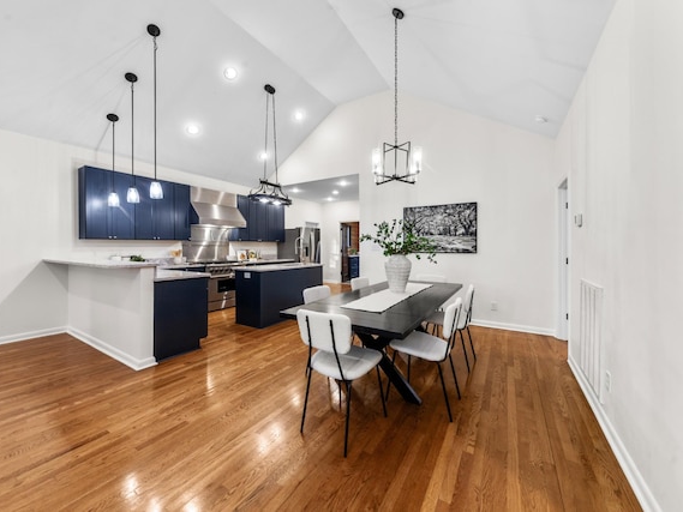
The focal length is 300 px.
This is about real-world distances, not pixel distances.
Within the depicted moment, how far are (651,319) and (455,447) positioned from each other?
1.21m

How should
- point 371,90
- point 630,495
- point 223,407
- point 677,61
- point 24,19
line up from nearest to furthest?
point 677,61 < point 630,495 < point 223,407 < point 24,19 < point 371,90

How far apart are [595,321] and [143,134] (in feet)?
19.0

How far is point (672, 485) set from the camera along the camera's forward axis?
1.23 m

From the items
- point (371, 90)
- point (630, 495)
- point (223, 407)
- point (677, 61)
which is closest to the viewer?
point (677, 61)

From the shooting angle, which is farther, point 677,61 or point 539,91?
point 539,91

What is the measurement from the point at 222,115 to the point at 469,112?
3.75 meters

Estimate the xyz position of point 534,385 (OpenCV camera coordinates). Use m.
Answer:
(1.66, 1.11, 2.59)

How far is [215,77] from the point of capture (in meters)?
4.09

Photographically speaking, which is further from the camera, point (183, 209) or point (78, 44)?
point (183, 209)

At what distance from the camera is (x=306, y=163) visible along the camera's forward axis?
20.1 ft

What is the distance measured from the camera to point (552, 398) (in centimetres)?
237

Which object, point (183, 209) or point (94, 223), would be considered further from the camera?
point (183, 209)

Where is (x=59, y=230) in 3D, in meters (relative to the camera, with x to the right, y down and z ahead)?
(-3.89, -0.35, 4.06)

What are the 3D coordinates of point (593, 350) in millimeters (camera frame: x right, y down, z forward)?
(1837, 692, 2210)

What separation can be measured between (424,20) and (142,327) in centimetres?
385

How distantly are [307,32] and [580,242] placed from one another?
12.3 ft

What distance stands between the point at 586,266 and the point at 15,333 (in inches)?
250

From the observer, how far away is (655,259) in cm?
140

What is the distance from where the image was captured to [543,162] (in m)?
3.94

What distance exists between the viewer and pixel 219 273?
551 cm

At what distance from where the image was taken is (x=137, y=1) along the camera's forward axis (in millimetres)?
2902

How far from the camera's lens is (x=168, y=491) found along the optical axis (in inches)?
57.9
